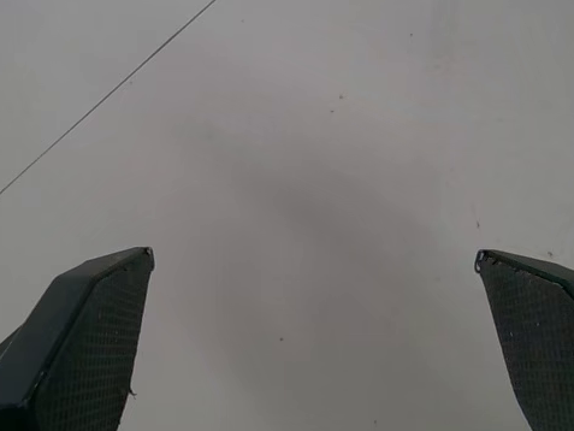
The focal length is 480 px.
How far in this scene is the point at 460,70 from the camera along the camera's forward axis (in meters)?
0.213

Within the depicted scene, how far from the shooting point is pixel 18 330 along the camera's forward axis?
6.4 centimetres

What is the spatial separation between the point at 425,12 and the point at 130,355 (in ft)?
0.692

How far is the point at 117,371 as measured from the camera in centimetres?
7.9

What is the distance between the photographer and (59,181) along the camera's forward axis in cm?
26.2

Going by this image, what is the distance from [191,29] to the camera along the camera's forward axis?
0.885ft

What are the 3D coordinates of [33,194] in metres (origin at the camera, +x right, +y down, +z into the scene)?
(-0.146, -0.012, 0.265)

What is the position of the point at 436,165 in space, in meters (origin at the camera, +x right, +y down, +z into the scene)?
(0.061, -0.020, 0.196)

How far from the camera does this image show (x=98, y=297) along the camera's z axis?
72mm

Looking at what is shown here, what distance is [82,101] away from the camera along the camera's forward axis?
0.276 metres

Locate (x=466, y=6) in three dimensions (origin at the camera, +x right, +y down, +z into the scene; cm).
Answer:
(8.3, -9.7, 22.4)

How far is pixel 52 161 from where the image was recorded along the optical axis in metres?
0.268

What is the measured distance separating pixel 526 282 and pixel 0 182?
288mm

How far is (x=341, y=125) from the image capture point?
0.216m
